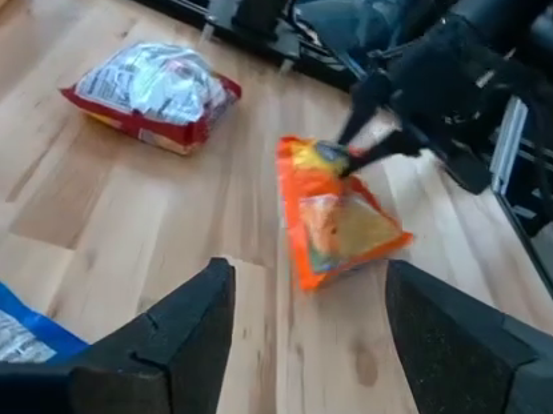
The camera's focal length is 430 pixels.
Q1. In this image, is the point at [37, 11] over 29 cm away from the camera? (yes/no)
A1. Yes.

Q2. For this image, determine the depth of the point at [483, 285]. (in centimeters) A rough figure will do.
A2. 41

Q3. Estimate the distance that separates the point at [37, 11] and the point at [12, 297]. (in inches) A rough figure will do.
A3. 13

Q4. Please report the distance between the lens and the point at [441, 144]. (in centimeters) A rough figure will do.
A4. 33

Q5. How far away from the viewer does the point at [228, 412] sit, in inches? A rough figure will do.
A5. 9

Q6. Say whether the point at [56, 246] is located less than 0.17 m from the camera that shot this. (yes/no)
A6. No.

